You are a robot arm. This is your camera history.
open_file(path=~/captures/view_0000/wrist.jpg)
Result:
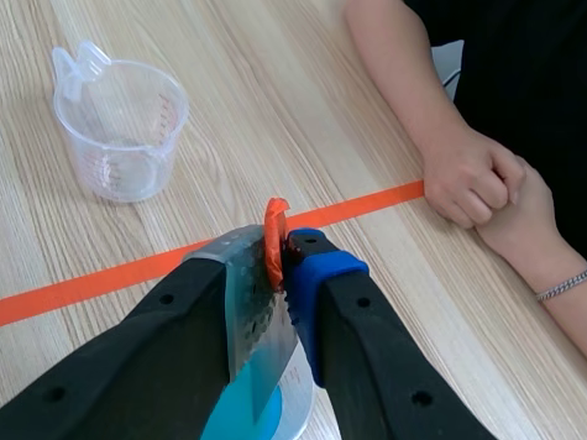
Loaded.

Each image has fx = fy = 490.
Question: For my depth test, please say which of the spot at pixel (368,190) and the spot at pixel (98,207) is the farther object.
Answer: The spot at pixel (368,190)

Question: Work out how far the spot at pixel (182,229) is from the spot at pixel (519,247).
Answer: Around 33.8 cm

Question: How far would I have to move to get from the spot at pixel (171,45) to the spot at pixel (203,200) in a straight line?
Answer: Around 20.5 cm

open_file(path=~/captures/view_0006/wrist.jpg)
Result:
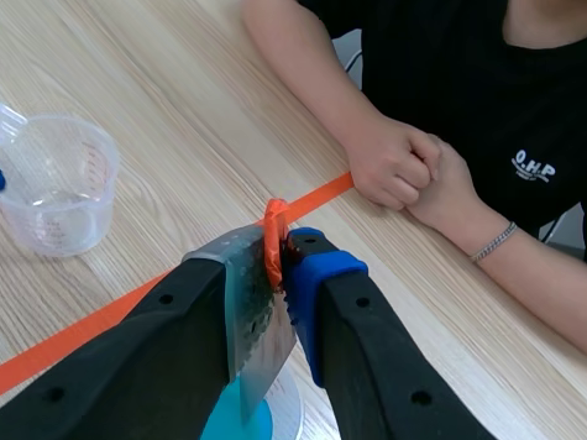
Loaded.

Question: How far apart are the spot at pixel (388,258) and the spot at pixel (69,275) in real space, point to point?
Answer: Around 31.1 cm

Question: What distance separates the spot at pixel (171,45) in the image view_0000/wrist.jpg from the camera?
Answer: Around 54.3 cm

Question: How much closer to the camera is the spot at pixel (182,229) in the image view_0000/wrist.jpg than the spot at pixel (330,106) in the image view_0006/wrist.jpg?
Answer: 15.7 cm

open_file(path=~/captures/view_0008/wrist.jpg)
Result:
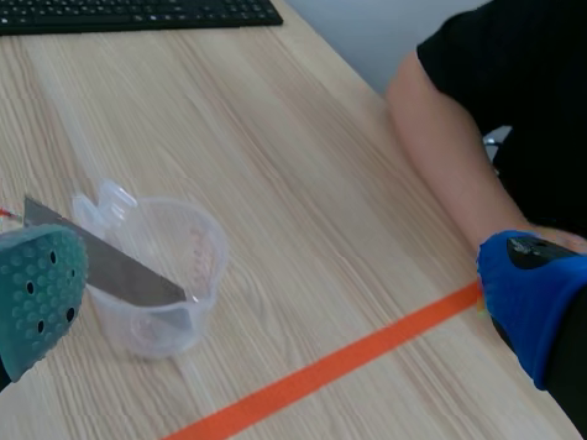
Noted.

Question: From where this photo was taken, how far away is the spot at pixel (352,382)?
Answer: Around 37.5 cm

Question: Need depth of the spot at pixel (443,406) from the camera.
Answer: Around 37.6 cm

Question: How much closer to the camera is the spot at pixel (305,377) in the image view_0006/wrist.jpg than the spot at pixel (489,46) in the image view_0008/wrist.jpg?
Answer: 8.6 cm

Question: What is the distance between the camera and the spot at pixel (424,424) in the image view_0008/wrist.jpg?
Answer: Around 36.3 cm

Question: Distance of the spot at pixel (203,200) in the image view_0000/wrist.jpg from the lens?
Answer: Around 44.9 cm

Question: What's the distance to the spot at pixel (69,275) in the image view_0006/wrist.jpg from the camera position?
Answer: Around 41.4 cm

